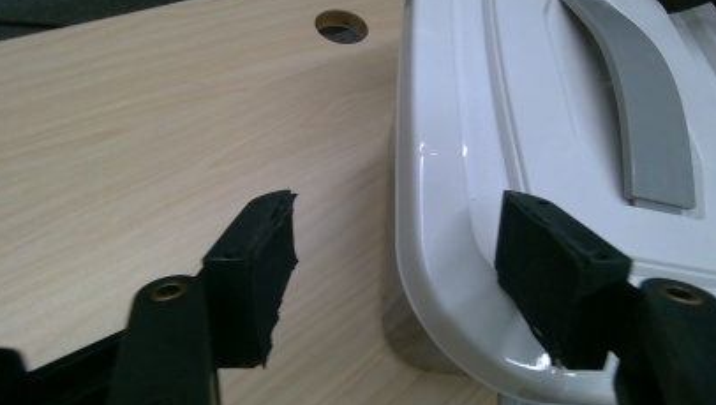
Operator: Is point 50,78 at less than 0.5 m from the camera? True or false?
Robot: True
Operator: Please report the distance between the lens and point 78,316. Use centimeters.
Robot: 20.0 cm
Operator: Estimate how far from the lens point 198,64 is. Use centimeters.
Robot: 30.2 cm
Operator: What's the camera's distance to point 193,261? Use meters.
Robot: 0.224 m
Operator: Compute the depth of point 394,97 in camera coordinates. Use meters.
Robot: 0.320 m
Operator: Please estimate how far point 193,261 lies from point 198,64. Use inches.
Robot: 6.5 in
